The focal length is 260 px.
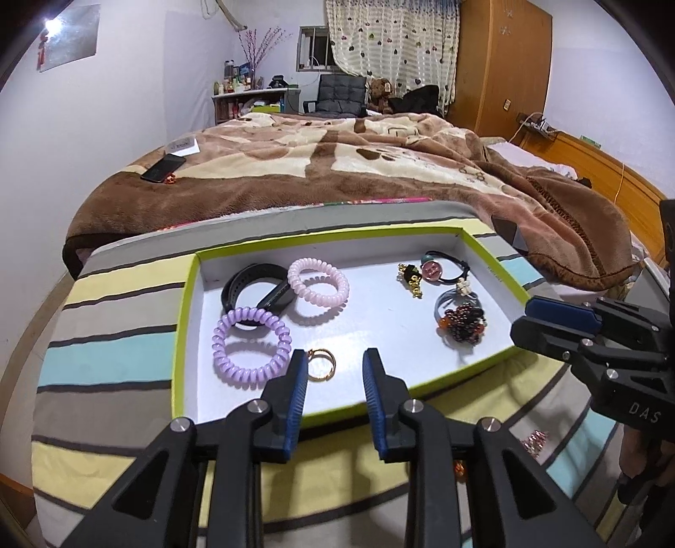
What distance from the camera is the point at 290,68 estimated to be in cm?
182.8

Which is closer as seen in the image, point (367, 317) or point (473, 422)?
point (473, 422)

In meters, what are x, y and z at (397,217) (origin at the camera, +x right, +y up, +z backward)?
(0.083, 0.095, -0.325)

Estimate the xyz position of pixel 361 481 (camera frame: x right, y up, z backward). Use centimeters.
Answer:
(1.5, -10.6, -11.5)

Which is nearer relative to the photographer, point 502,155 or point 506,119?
point 502,155

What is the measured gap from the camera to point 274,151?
27.45 inches

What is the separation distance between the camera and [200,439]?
0.211ft

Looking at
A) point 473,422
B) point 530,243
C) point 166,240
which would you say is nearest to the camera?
point 473,422

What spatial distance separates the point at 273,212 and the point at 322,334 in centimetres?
19.2

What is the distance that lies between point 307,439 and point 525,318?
0.466ft

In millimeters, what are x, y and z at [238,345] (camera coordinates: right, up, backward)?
(-68, -40, -175)

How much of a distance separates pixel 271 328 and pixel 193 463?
0.373 ft

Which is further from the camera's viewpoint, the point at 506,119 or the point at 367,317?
the point at 506,119

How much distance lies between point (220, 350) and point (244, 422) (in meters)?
0.100

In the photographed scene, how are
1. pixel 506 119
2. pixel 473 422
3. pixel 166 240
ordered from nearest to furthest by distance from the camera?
pixel 473 422
pixel 166 240
pixel 506 119

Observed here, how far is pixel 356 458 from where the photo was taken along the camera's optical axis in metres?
0.125

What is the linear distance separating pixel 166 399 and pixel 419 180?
71.0cm

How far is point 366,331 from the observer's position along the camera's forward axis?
19.2 centimetres

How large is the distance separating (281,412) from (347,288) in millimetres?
145

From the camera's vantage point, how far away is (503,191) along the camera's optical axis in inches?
28.07

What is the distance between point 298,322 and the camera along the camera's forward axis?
194 mm

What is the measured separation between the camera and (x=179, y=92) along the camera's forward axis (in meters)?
1.267

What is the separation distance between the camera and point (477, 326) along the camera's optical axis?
184mm
